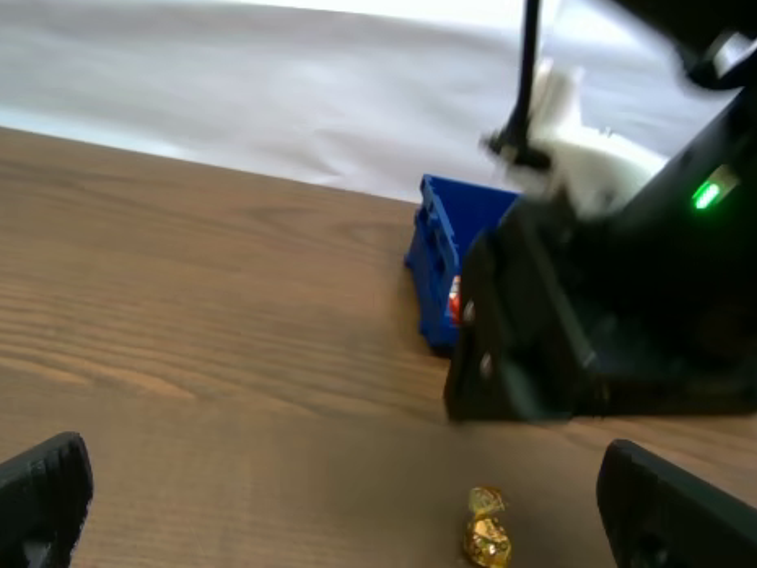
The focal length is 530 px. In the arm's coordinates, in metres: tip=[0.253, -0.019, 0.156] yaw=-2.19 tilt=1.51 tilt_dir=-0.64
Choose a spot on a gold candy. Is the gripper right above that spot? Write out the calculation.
Gold candy: at (485, 528)
Spot straight below the gripper: below the picture
Offset right in the picture ≈ 0.102 m
Offset up in the picture ≈ 0.102 m
Picture right, in the arm's axes = (cos(yaw), sin(yaw)) = (cos(-2.19), sin(-2.19)) = (-0.580, -0.814)
Picture up, in the arm's axes = (-sin(yaw), cos(yaw)) = (0.814, -0.580)
Move = offset right × picture right + offset up × picture up = 0.102 × (-0.580, -0.814) + 0.102 × (0.814, -0.580) = (0.024, -0.142) m
Goal = tip + move = (0.253, -0.019) + (0.024, -0.142) = (0.277, -0.161) m
Length of the move = √(0.024² + (-0.142)²) = 0.144 m
Lined up (within 0.02 m)? 0.144 ≥ 0.02, so no
